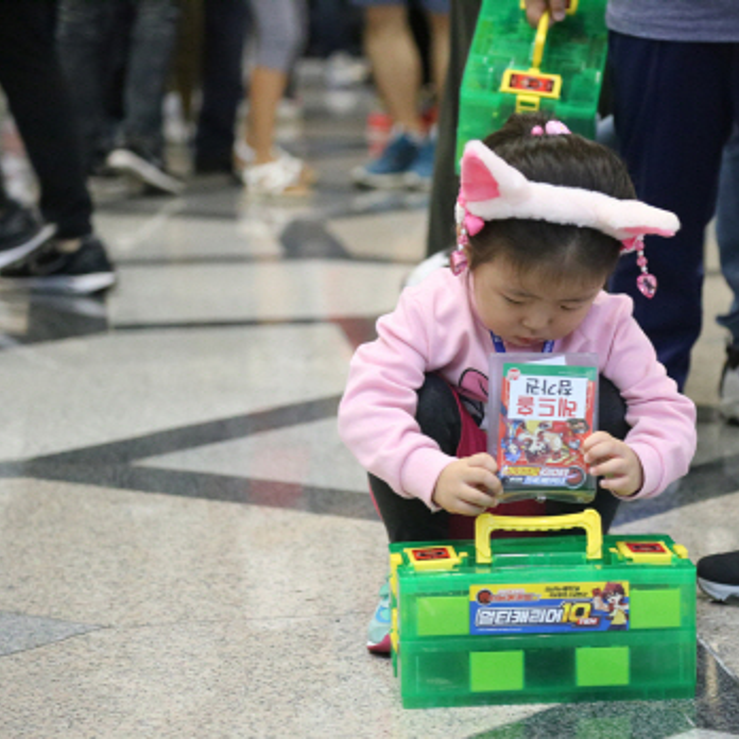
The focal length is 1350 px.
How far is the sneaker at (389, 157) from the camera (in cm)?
621.9
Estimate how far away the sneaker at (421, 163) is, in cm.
627.3
